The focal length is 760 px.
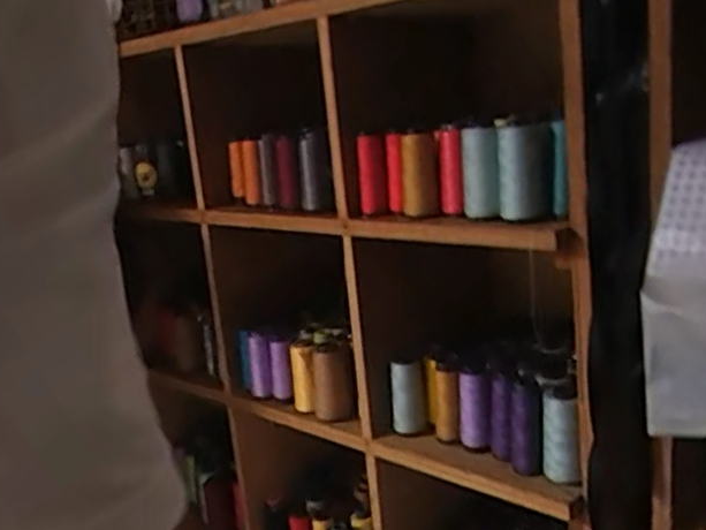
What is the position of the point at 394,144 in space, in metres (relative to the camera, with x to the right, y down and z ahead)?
(0.053, -0.153, 0.960)

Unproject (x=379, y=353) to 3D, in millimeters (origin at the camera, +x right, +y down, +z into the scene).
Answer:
(41, 136, 1167)

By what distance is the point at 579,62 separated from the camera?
2.420ft

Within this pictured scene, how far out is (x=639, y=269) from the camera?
26.75 inches

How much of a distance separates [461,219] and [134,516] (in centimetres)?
68.1

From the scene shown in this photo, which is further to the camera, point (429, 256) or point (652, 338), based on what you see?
point (429, 256)

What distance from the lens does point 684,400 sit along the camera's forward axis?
604 mm

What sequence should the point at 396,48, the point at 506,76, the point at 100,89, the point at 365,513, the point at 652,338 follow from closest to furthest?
the point at 100,89, the point at 652,338, the point at 506,76, the point at 396,48, the point at 365,513

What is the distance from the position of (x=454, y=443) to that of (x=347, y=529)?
33.8 cm

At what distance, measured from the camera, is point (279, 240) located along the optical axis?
131.0 centimetres

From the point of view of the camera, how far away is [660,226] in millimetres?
678

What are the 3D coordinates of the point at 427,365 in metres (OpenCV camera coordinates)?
(0.105, 0.141, 1.054)

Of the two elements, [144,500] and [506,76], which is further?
[506,76]

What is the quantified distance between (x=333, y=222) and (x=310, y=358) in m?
0.240

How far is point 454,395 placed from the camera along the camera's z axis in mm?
1022

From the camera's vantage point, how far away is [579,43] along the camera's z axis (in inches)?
28.72

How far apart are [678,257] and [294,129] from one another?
59.0 centimetres

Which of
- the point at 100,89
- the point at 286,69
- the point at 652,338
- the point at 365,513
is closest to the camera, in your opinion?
the point at 100,89

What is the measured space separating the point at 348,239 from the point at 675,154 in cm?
45.8

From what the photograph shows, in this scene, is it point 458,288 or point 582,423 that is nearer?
point 582,423

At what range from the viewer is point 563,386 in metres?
0.887

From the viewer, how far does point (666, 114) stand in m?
0.669

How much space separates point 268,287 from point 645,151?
2.530 ft
